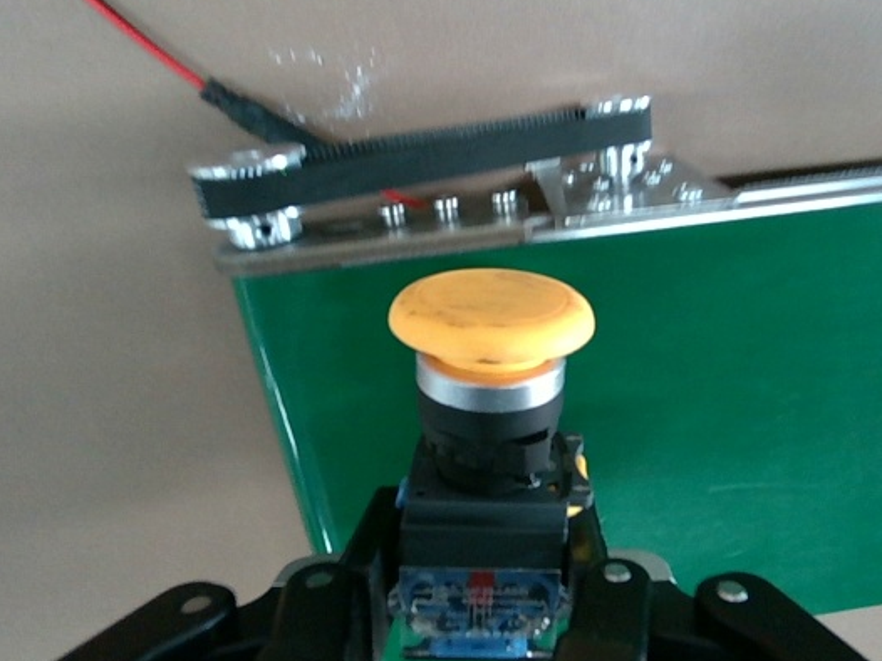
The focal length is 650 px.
Q1. Quick question, how long is the yellow-orange button? Reply in plain English.
A1. Roughly 3.8 cm.

